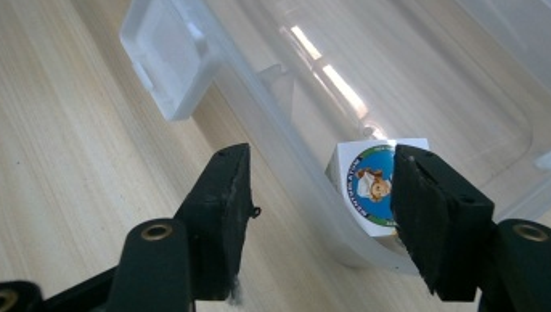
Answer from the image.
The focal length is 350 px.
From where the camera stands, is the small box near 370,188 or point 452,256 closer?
Point 452,256, it seems.
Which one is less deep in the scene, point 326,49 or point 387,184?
The closer one is point 387,184.
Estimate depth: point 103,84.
10.0 in or so.
